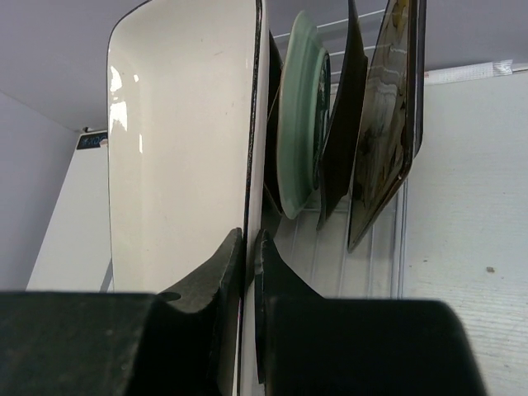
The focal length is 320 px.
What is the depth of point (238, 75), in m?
0.191
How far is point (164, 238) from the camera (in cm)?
22.3
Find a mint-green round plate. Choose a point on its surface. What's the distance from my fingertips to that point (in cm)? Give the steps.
Where the fingertips would meet: pixel (250, 238), depth ≈ 14.9 cm
Mint-green round plate: pixel (305, 80), depth ≈ 25.3 cm
Ahead = object depth − fingertip depth = 25.3 − 14.9 = 10.4 cm
Right of the fingertips ≈ 3.9 cm
Down from the fingertips ≈ -11.3 cm
Distance = √(ahead² + right² + down²) = √(10.4² + 3.9² + (-11.3)²) = 15.8 cm
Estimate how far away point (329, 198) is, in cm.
26.3
